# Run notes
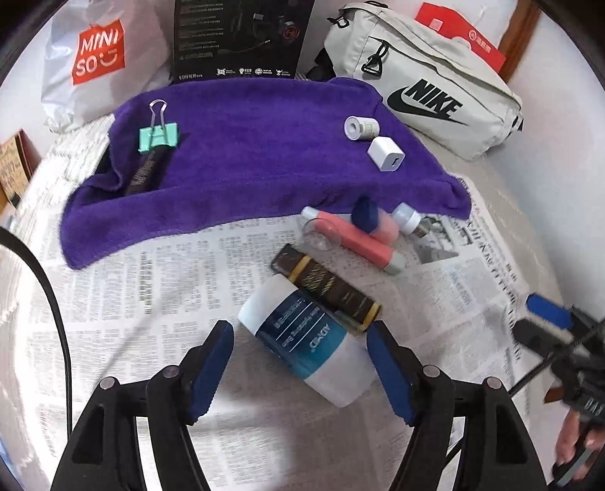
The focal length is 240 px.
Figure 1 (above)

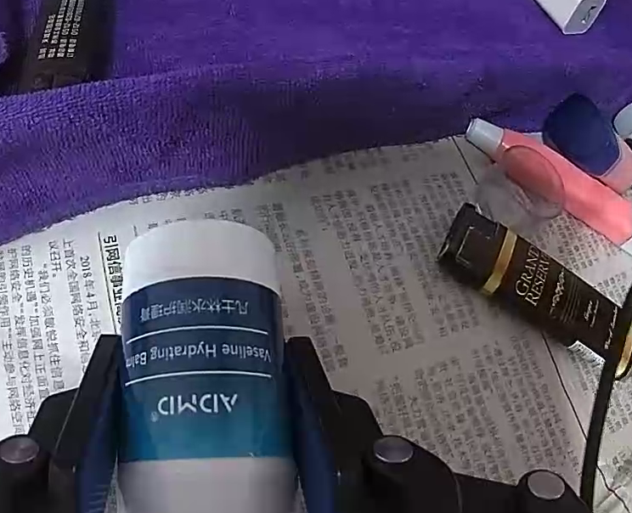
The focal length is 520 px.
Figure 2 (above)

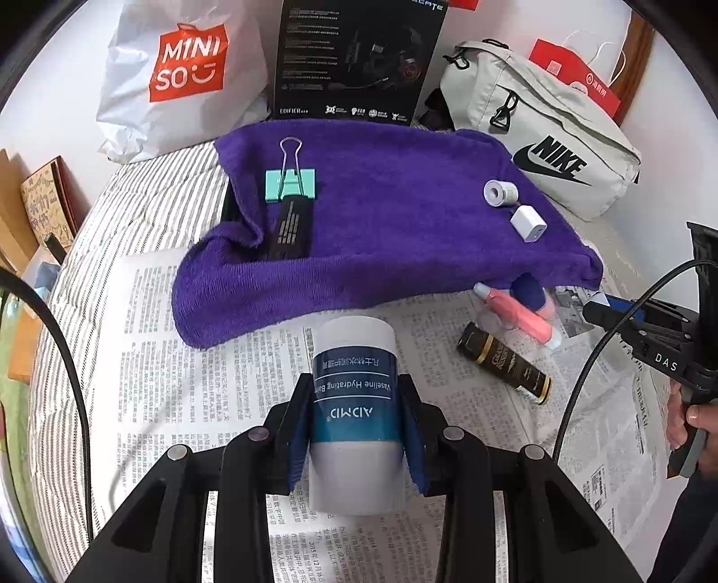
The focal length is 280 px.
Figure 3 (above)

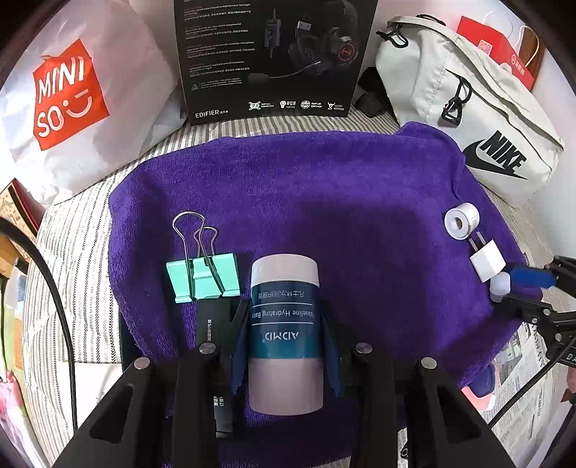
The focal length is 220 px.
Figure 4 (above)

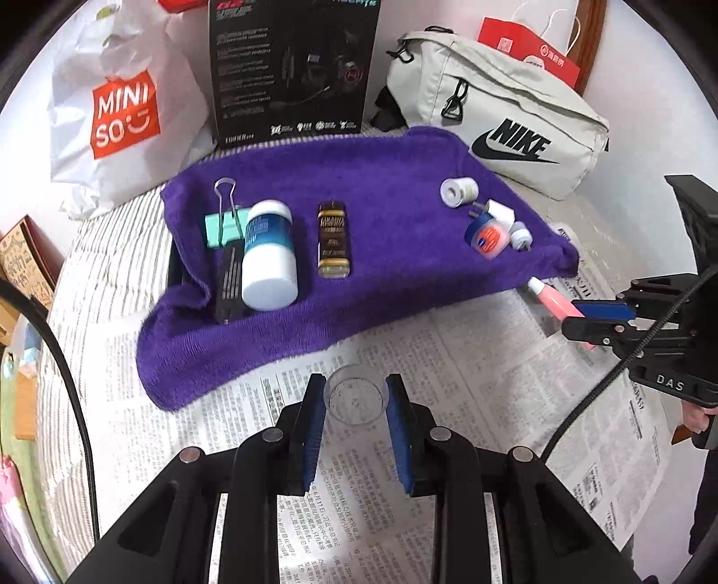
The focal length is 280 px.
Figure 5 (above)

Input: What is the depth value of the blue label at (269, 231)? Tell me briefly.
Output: Roughly 6.7 in from the viewpoint.
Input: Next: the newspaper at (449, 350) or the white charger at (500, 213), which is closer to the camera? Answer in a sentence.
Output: The newspaper is closer.
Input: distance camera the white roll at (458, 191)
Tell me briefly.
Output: Depth: 9.7 in.
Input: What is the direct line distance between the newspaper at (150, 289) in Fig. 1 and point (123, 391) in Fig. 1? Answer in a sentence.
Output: They're about 3.4 in apart.
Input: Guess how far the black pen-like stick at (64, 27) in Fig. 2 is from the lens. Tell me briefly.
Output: Approximately 5.4 in.
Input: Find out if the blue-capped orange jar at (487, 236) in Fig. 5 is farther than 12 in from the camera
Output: No.
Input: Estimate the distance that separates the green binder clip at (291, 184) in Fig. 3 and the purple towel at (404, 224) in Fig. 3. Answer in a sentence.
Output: I'd say 3.9 in.
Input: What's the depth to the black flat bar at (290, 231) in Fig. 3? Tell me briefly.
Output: Estimated at 6.9 in.
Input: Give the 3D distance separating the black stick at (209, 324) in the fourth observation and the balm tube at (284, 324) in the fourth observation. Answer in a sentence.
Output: The distance is about 1.8 in.
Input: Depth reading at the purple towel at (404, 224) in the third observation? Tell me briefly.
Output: Around 8.5 in.
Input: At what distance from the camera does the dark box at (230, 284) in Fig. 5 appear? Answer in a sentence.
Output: It's roughly 6.7 in from the lens.
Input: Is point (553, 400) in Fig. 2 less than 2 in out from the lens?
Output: No.
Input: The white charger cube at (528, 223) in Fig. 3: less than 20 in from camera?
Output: Yes.
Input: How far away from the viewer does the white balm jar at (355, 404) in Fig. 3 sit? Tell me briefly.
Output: 3.4 in from the camera.
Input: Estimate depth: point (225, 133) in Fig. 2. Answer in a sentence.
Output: It's 5.1 in away.
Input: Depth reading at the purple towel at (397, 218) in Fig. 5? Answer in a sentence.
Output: It's roughly 9.5 in from the lens.
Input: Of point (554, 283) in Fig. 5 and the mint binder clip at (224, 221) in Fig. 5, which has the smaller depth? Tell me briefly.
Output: The mint binder clip at (224, 221) in Fig. 5, it seems.
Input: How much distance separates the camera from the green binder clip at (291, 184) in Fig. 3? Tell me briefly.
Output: About 8.1 in.
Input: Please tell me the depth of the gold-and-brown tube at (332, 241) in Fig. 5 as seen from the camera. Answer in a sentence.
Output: The gold-and-brown tube at (332, 241) in Fig. 5 sits about 8.0 in away.
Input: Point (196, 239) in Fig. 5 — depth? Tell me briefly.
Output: Depth: 7.3 in.
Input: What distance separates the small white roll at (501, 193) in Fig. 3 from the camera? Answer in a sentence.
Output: It's about 9.6 in away.
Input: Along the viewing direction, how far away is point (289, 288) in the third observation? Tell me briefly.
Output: Maybe 5.7 in.
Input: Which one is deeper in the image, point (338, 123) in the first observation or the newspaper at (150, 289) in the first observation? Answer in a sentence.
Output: It's point (338, 123) in the first observation.
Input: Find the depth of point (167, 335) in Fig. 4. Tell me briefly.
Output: Approximately 4.1 in.
